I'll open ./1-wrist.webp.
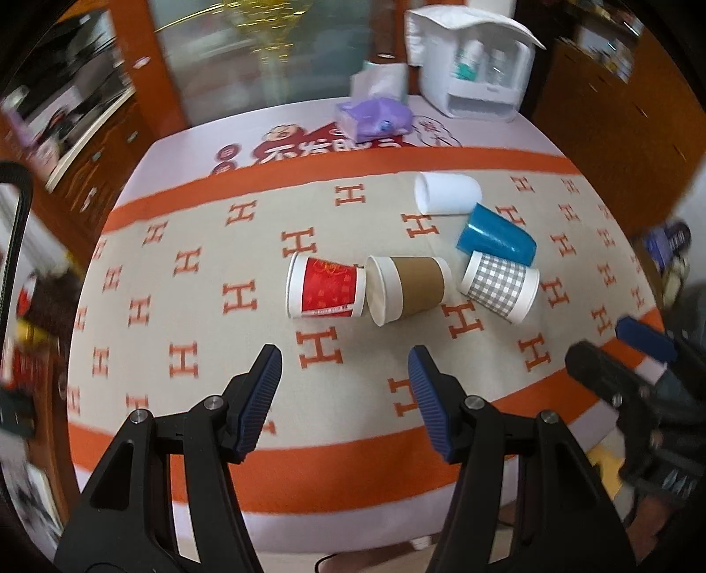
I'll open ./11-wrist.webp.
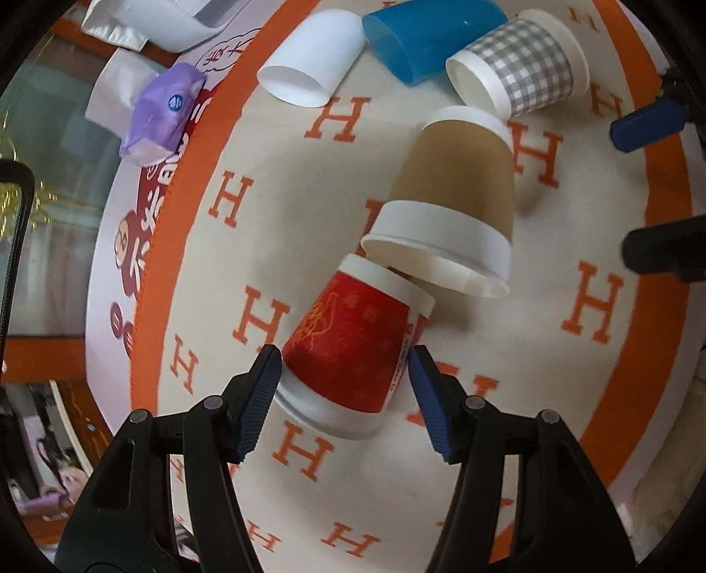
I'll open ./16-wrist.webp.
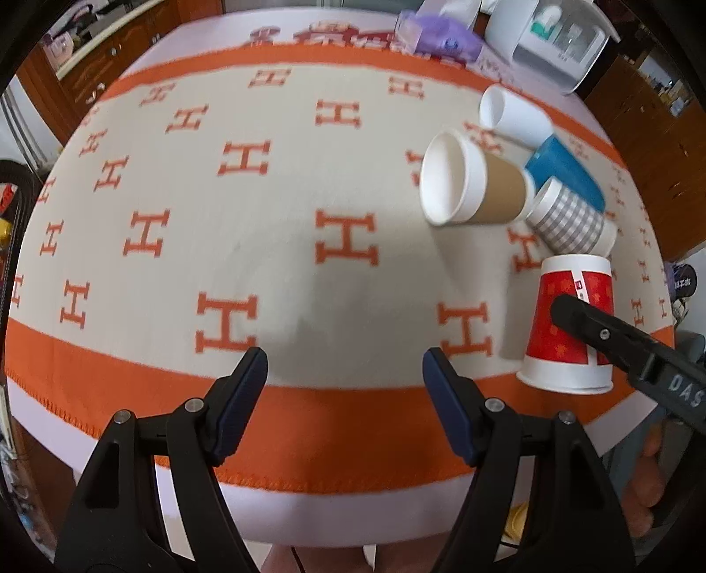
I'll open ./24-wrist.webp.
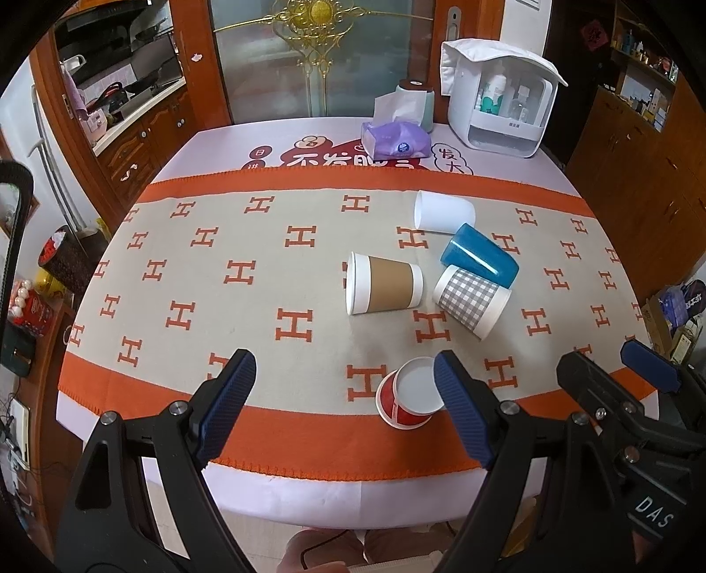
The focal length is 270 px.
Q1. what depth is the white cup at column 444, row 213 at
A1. 392 mm

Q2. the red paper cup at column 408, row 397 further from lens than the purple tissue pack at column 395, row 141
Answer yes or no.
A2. No

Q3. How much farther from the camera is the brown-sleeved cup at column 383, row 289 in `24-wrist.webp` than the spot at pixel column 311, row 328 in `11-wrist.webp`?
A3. 181 mm

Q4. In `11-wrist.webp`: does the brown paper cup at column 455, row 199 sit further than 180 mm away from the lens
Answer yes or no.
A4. No

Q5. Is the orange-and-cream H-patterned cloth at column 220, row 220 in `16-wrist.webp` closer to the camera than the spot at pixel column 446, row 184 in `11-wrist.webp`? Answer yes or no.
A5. No

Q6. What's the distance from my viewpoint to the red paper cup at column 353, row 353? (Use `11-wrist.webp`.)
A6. 115 mm

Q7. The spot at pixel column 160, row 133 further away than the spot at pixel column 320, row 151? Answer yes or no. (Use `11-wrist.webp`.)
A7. Yes

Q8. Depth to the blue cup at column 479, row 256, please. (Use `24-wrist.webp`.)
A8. 336 mm

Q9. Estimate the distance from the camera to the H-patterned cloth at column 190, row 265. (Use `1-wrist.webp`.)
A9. 360 mm

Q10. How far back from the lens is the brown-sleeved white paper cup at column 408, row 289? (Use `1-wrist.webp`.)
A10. 270 mm

